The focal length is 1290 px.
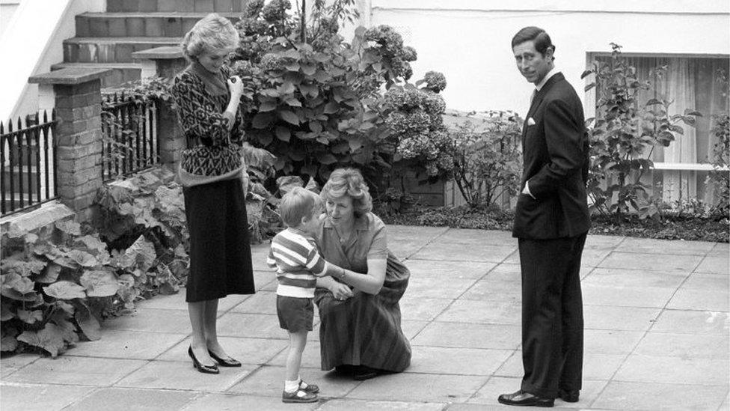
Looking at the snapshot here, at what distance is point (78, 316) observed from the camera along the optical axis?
7.80 meters

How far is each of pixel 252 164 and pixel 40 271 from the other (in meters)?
3.54

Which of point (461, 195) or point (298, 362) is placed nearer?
point (298, 362)

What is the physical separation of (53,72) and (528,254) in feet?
13.5

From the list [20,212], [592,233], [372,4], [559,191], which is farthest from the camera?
[372,4]

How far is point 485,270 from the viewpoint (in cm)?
965

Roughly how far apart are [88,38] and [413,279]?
17.5ft

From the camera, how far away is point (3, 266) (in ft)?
25.3

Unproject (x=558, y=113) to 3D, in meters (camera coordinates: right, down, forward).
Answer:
(0.92, -0.44, 6.12)

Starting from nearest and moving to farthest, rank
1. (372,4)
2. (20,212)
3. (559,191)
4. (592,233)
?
(559,191) < (20,212) < (592,233) < (372,4)

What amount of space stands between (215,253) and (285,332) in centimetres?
94

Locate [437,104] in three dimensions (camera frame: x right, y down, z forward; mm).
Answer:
(651, -902, 11500)

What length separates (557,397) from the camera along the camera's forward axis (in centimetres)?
649

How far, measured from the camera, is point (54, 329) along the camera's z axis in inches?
299

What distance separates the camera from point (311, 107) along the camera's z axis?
1160cm

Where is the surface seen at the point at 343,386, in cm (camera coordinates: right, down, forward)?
(-11, 96, 680)

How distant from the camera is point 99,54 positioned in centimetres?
1273

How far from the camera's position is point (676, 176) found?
42.0ft

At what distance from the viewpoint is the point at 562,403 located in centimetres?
644

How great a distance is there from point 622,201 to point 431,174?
169 centimetres

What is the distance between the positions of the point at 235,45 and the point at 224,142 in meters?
0.54

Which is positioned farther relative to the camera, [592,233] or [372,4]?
[372,4]

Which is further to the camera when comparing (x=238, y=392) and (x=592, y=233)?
(x=592, y=233)
